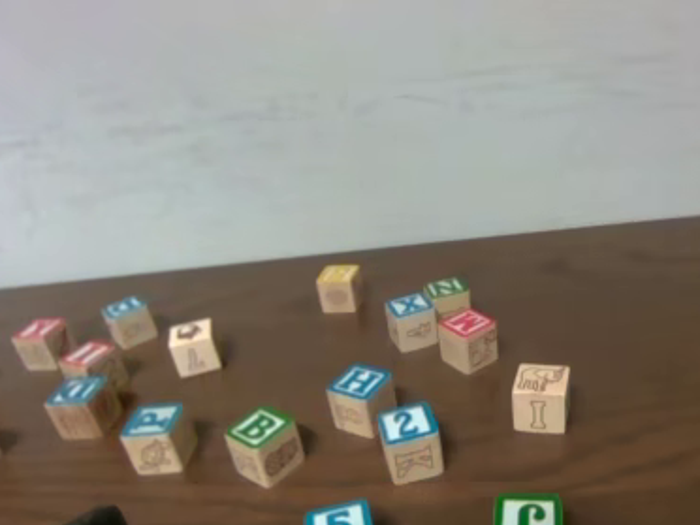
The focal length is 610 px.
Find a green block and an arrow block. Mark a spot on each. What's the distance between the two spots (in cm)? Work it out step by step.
Green block: at (527, 514), depth ≈ 27.2 cm
Arrow block: at (194, 349), depth ≈ 44.2 cm
Gap across the image ≈ 22.6 cm
Depth gap = 44.2 − 27.2 = 17.0 cm
Distance = √(gap across the image² + depth gap²) = √(22.6² + 17.0²) = 28.3 cm
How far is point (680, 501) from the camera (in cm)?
30.7
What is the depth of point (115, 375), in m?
0.450
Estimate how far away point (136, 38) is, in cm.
52.5
